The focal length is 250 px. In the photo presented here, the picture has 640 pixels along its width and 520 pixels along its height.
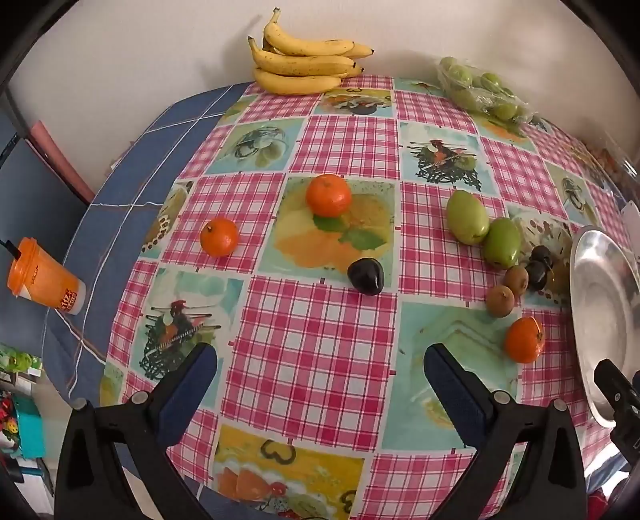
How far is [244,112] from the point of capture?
0.343 m

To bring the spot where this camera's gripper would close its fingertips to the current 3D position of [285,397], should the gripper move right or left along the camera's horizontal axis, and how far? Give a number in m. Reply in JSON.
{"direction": "left", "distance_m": 0.025}

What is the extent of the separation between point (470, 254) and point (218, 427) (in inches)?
10.42

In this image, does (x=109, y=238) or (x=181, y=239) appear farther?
(x=109, y=238)

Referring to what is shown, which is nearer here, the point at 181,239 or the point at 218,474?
the point at 218,474

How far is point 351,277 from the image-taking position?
0.182 m

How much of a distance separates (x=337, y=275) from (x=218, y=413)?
15.2cm

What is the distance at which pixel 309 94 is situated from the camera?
0.343m

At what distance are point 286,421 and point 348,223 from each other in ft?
0.575

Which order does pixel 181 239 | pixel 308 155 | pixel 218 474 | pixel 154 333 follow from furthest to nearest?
pixel 308 155 → pixel 181 239 → pixel 154 333 → pixel 218 474

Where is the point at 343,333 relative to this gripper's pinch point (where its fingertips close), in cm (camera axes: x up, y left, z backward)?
(-0.9, -1.9, -5.1)

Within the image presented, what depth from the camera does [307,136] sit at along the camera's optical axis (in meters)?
0.283

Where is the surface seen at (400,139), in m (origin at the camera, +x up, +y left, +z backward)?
(0.169, -0.102, -0.262)

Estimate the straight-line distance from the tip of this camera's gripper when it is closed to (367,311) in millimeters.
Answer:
68

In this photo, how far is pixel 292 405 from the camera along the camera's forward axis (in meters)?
0.163

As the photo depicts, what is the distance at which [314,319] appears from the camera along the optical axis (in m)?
0.189

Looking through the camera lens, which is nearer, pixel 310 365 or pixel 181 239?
pixel 310 365

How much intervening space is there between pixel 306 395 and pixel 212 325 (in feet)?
0.330

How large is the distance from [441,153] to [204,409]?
0.367 meters

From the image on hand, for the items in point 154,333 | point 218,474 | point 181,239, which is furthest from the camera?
point 181,239

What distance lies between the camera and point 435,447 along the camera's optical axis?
13.4 centimetres

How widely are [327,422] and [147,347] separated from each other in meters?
0.185

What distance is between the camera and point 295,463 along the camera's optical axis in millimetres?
142

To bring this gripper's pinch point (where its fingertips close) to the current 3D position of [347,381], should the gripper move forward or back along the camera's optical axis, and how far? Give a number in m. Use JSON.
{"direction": "forward", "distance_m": 0.035}

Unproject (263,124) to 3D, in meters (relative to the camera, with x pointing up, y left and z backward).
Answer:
(0.226, 0.083, -0.311)

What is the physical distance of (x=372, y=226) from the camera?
0.217 meters

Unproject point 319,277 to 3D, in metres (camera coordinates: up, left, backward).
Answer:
(-0.002, 0.000, -0.203)
